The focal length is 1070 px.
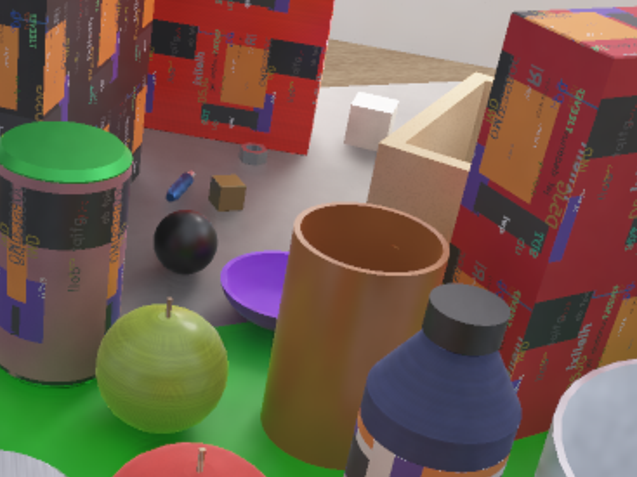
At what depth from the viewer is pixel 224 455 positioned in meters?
0.40

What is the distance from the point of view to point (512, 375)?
53.3cm

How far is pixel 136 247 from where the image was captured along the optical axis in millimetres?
684

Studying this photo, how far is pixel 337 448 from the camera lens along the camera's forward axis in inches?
20.08

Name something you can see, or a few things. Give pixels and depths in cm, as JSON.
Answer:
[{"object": "ball", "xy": [184, 241], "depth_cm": 63.8}, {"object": "box", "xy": [623, 181], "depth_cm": 50.6}]

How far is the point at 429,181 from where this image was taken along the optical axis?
69.9 centimetres

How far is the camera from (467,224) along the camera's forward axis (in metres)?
0.55

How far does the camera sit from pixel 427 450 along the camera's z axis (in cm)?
39.5

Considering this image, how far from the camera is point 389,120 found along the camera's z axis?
2.903 ft
